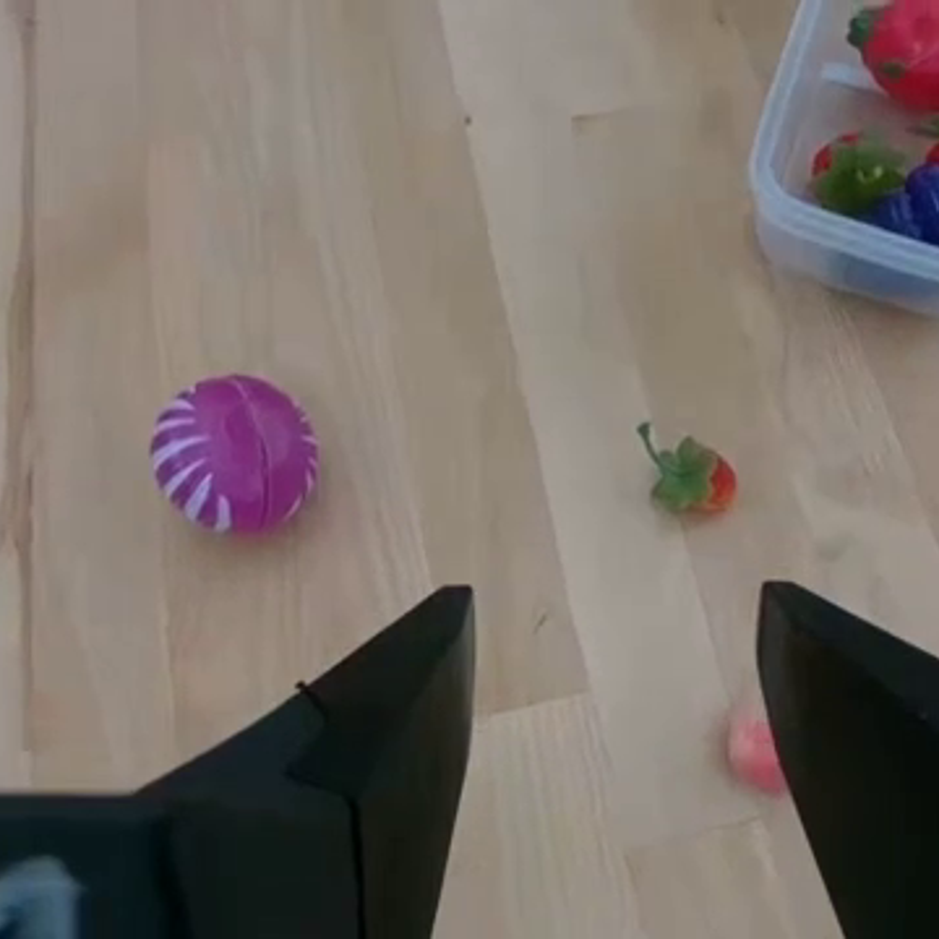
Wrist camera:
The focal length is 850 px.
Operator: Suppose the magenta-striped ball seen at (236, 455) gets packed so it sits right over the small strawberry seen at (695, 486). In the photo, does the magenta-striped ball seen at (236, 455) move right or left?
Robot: Right
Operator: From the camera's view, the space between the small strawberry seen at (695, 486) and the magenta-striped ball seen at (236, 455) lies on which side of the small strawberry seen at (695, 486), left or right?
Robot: Left
